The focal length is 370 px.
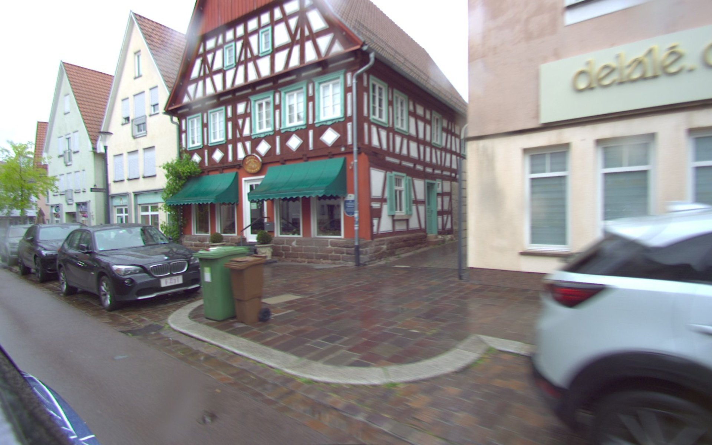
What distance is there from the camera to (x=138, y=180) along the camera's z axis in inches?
756

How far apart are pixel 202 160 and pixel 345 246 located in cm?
772

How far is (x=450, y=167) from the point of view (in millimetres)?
16512

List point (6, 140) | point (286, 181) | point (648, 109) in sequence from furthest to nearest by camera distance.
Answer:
1. point (6, 140)
2. point (286, 181)
3. point (648, 109)

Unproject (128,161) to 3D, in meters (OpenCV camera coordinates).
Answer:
(-11.96, -3.10, 19.88)

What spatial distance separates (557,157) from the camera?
6585 millimetres

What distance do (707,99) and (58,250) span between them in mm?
12454

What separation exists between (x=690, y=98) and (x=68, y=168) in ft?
109

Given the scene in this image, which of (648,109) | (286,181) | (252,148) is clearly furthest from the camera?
(252,148)

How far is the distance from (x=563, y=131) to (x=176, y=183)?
45.8 ft

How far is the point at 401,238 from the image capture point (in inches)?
483

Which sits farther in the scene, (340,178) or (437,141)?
(437,141)

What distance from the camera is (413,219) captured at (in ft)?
43.5

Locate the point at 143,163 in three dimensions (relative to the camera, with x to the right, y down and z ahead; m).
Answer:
(-10.64, -2.87, 18.99)

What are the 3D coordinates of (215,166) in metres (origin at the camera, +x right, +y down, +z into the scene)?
(-5.14, -2.04, 14.12)

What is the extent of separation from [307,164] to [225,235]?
15.4 ft

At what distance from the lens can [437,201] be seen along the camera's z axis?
15.2m

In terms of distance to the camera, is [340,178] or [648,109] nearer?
[648,109]

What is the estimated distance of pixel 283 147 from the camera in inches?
477

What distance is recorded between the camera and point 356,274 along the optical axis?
10.4 meters

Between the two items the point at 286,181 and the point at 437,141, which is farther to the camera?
the point at 437,141

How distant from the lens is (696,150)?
535 centimetres

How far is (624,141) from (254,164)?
10.4 m
